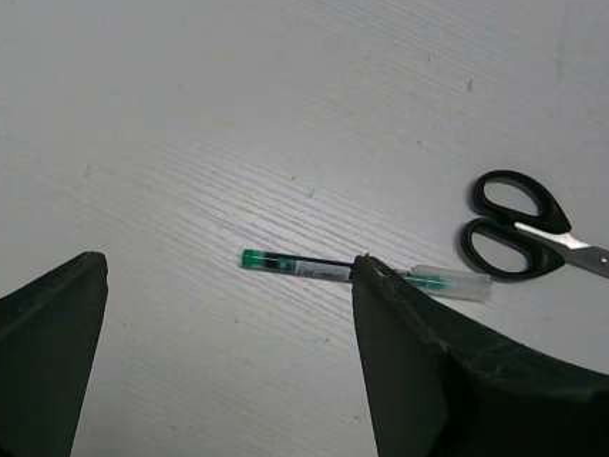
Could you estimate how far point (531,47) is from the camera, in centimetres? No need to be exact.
37
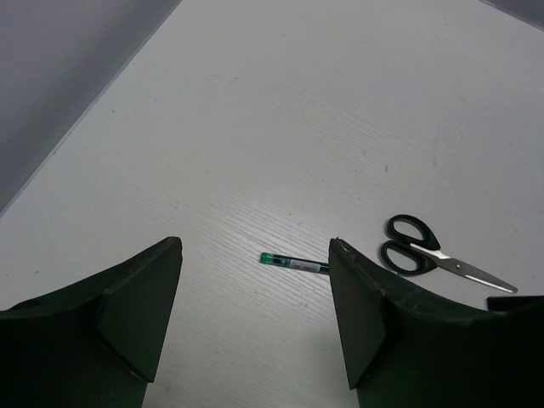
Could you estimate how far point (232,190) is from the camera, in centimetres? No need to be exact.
35
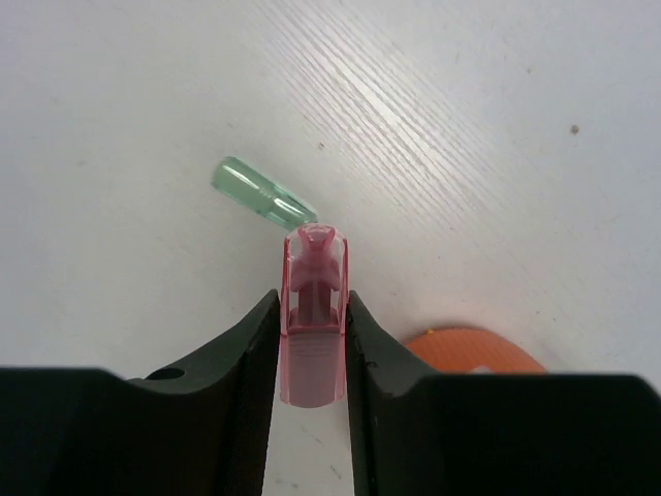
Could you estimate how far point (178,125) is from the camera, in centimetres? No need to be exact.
30
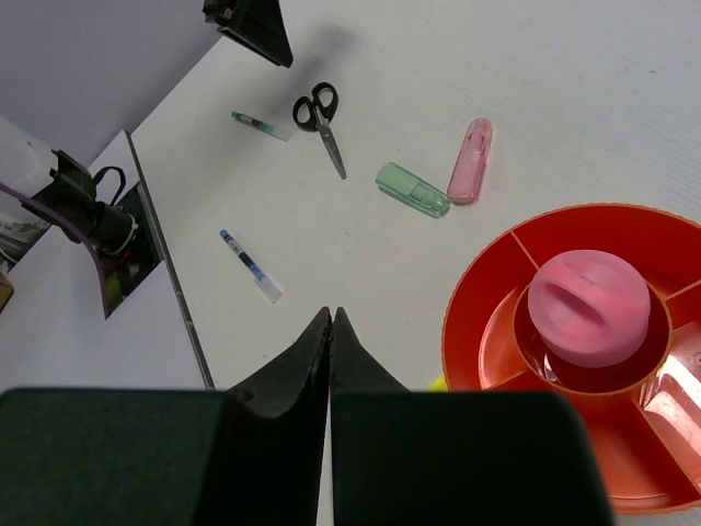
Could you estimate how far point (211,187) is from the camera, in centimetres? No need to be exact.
59
